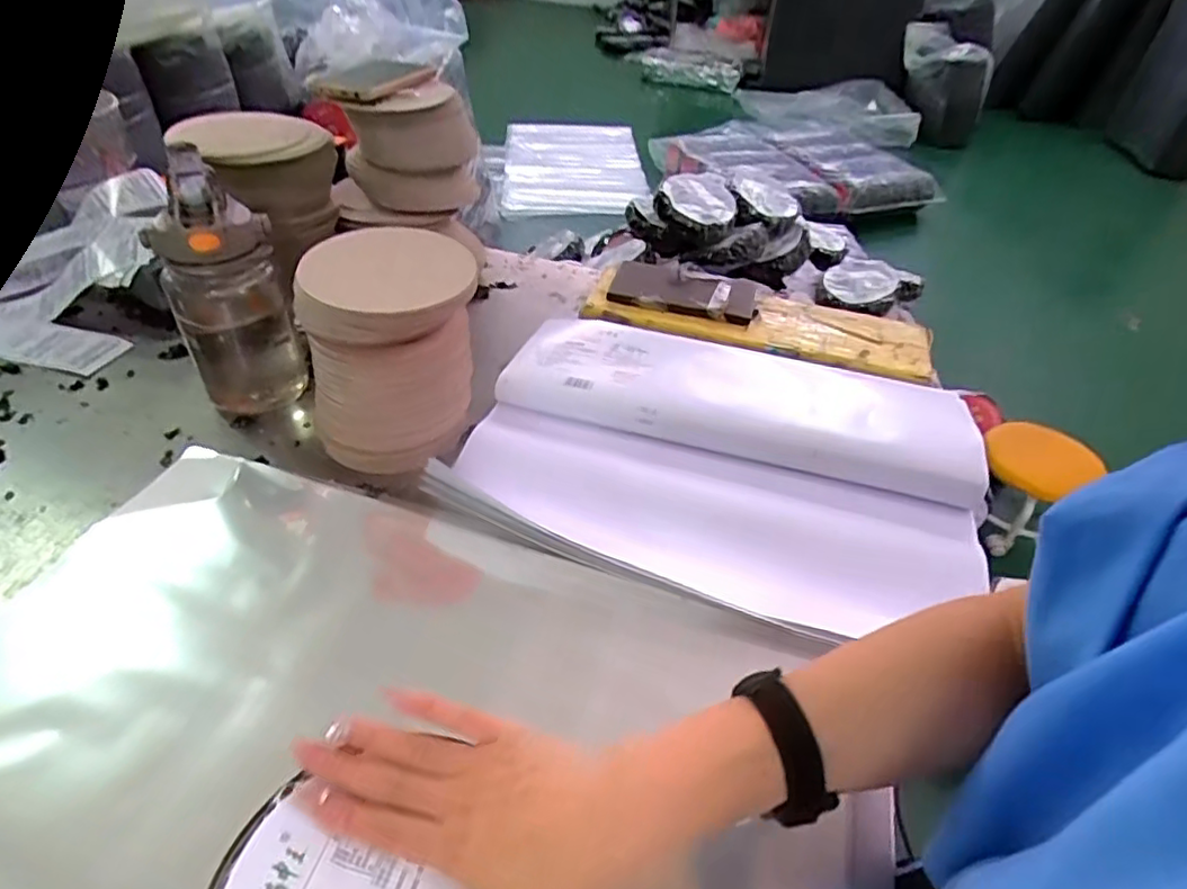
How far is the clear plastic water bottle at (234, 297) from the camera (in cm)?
64.7
